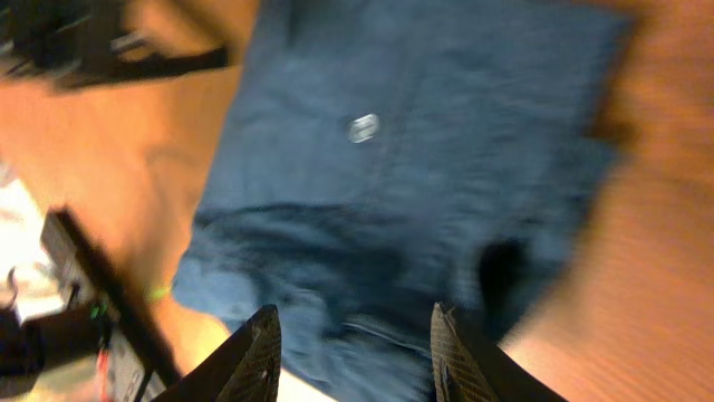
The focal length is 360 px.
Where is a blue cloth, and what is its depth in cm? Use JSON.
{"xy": [353, 232], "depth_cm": 23.5}
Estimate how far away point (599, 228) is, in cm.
18.9
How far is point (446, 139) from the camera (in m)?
0.21
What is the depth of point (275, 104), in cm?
25.2
